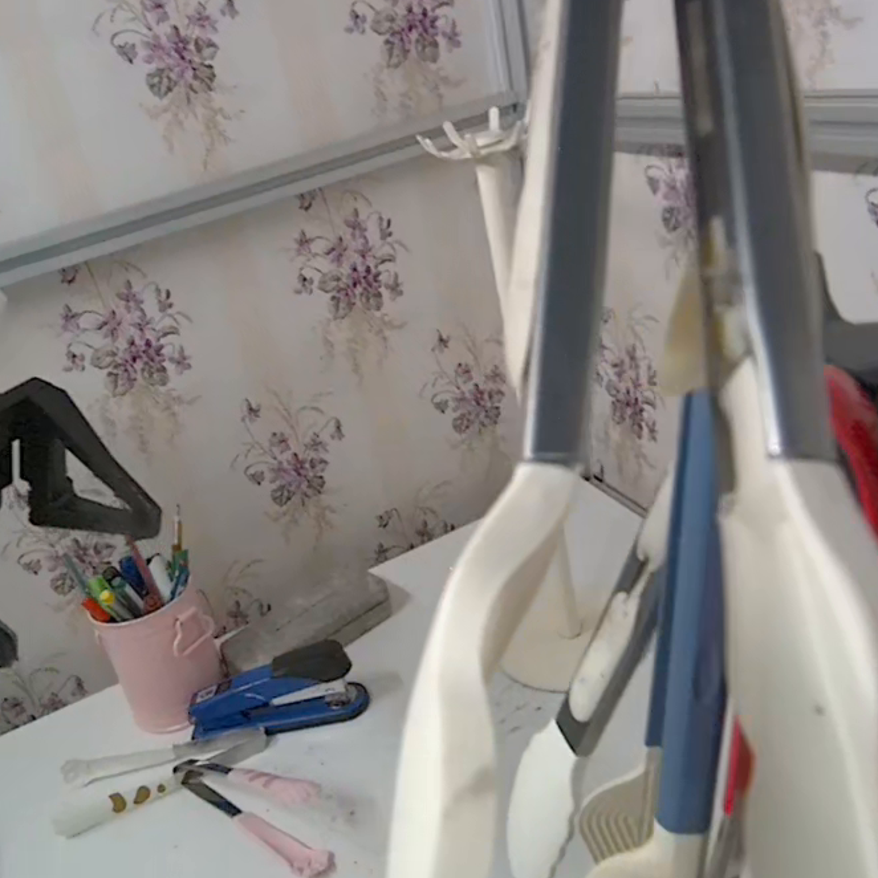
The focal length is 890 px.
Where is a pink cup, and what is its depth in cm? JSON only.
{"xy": [165, 649], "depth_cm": 76.8}
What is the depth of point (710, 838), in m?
0.28
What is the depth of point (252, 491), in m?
0.94
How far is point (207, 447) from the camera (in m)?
0.91
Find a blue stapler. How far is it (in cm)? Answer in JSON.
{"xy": [297, 694], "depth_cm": 79.3}
